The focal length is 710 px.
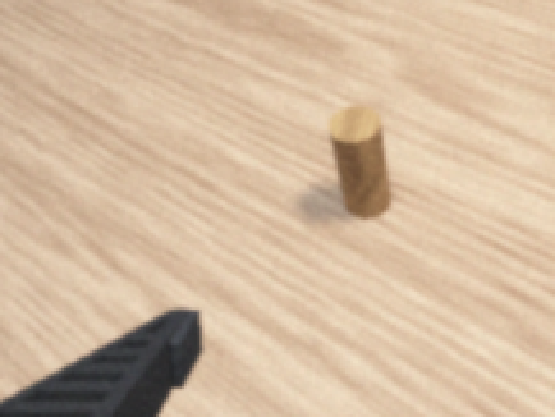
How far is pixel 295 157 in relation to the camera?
454 millimetres

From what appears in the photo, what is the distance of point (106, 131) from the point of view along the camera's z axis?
50.9 cm

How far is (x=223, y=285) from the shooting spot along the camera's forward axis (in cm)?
40.1

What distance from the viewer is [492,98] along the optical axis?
0.45 m

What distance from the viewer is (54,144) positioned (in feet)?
1.67

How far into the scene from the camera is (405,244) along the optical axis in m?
0.39

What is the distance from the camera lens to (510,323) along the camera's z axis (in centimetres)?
34.7

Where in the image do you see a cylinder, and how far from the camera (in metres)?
[361,162], 0.374 metres
